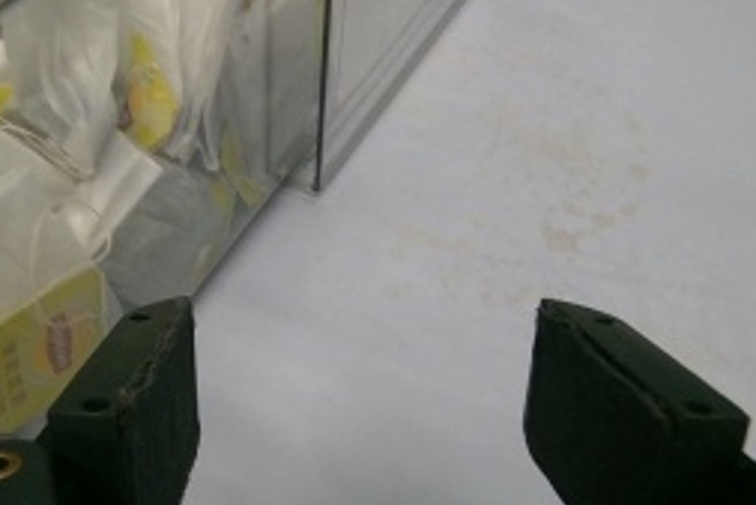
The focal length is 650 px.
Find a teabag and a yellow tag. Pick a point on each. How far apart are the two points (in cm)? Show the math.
Teabag: at (61, 28), depth ~ 13.8 cm
Yellow tag: at (43, 342), depth ~ 12.7 cm
Difference across the image ~ 6.7 cm
Depth difference = 13.8 - 12.7 = 1.1 cm
Total distance = sqrt(difference across the image**2 + depth difference**2) = sqrt(6.7**2 + 1.1**2) = 6.8 cm
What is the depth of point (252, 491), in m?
0.153
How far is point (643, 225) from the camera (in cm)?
21.0
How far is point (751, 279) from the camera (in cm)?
19.8
